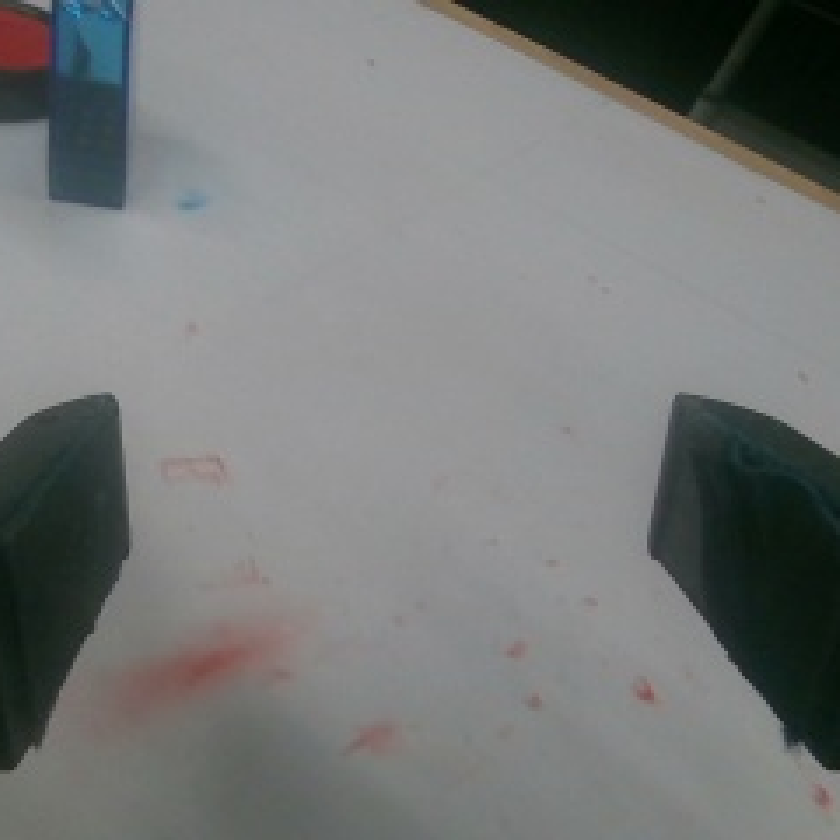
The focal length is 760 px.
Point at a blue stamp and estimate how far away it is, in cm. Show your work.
Pixel: (89, 106)
Endpoints: (49, 102), (126, 105)
Span in pixels = sqrt((126 - 49)^2 + (105 - 102)^2) = 77 px
Physical span ≈ 2.0 cm
Distance = focal length * physical span / span in pixels = 760 * 2.0 / 77 = 19.7 cm
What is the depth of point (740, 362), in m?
0.249
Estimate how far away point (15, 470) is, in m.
0.077
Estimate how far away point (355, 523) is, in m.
0.164
